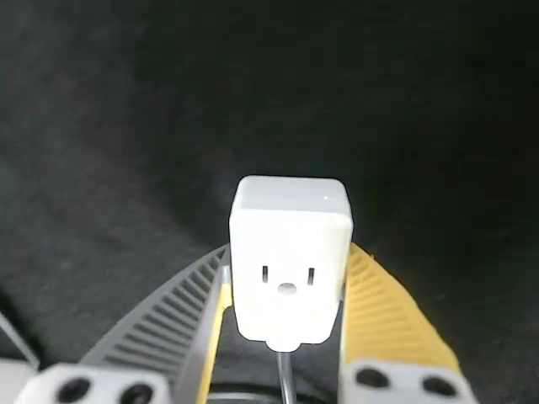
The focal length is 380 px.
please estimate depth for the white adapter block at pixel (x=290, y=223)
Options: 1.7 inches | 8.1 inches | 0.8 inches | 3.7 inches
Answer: 3.7 inches
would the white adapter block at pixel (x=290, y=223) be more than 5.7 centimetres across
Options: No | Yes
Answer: No
